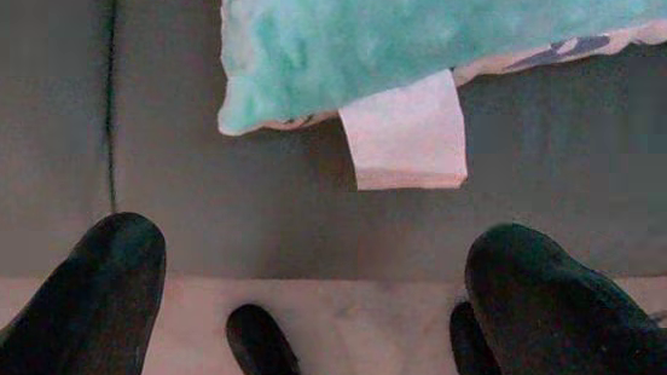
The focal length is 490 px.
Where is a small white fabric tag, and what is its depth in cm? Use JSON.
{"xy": [405, 132], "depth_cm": 17.9}
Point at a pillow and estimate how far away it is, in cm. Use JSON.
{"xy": [343, 35], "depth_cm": 17.3}
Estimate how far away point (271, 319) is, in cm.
66.7
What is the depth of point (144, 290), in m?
0.087
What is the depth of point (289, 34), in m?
0.180
